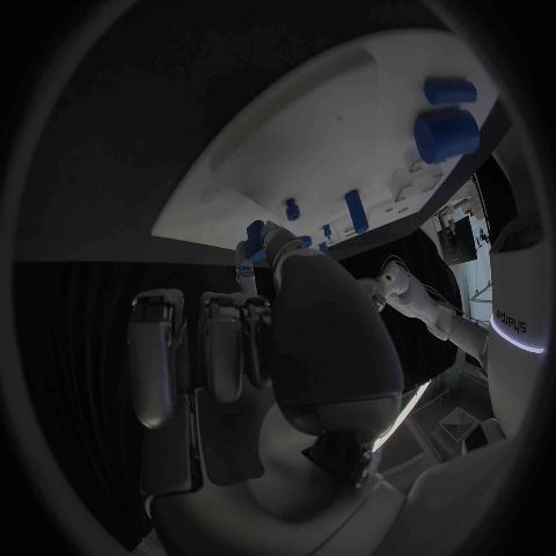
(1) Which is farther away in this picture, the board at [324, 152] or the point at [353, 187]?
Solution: the point at [353, 187]
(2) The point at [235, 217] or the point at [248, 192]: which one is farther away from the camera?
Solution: the point at [235, 217]
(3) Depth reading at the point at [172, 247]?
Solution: 197 mm
